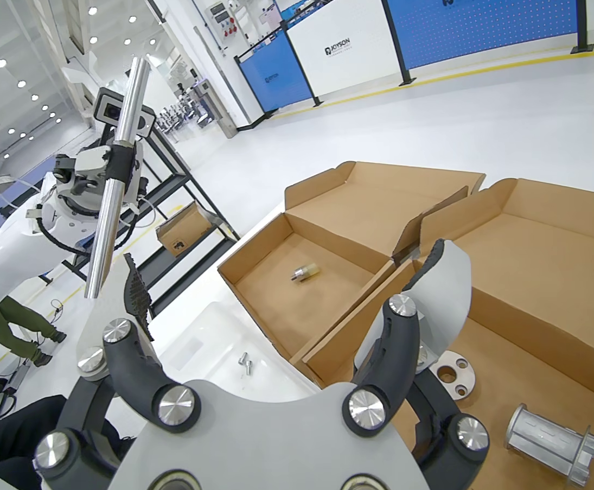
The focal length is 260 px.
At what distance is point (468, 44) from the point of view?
2.224 m

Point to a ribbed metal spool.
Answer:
[551, 444]

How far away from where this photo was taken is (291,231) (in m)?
0.660

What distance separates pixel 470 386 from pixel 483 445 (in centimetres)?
29.1

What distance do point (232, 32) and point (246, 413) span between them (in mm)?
4408

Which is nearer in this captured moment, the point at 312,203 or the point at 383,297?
the point at 383,297

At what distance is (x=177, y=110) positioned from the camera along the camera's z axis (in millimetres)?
4307

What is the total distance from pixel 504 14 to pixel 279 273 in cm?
298.4

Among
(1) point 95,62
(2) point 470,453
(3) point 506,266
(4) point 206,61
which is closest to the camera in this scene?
(2) point 470,453

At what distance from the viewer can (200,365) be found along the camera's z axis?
50.7cm

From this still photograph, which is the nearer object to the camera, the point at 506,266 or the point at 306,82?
the point at 506,266

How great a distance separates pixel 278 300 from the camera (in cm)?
52.9

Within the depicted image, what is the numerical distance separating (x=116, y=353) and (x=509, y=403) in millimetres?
371

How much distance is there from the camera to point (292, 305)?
506 millimetres

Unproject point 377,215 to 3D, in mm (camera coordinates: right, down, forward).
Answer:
(151, -60, 508)

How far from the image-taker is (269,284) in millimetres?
572

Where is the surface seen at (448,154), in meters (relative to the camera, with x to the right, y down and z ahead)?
(0.938, -0.568, 1.600)

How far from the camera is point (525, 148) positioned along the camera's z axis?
1337 mm
